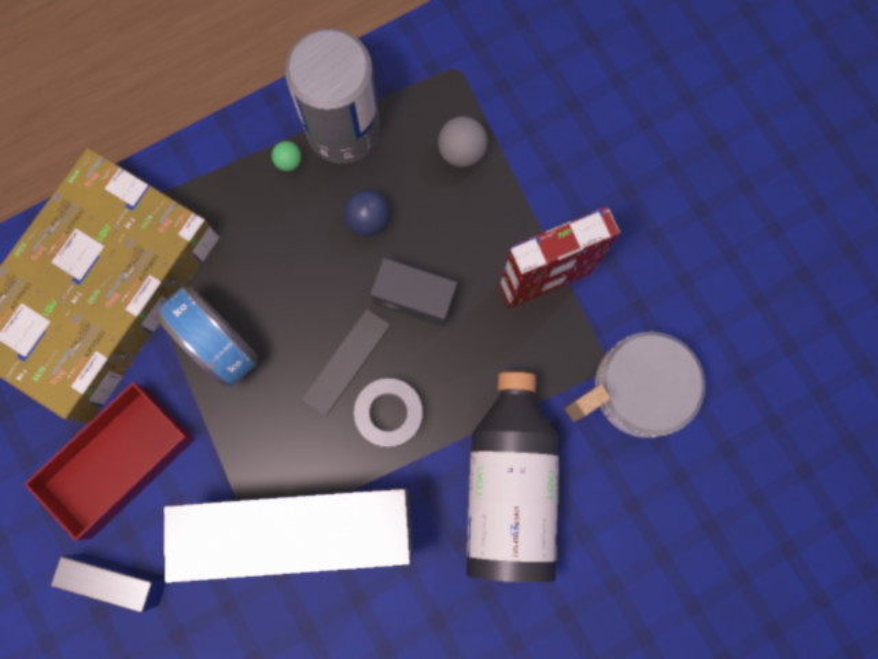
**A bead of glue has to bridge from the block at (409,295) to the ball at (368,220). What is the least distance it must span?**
2.7 centimeters.

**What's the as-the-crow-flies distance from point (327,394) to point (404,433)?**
7.4 centimeters.

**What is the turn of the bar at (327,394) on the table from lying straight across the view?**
56°.

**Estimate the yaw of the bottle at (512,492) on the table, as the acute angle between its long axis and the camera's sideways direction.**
87°.

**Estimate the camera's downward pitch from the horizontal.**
80°.

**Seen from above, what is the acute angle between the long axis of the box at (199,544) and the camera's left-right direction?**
4°.

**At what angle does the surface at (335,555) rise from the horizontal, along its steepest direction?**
0°.

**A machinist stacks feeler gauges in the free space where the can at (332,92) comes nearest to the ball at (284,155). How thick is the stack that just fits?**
1.1 centimeters.

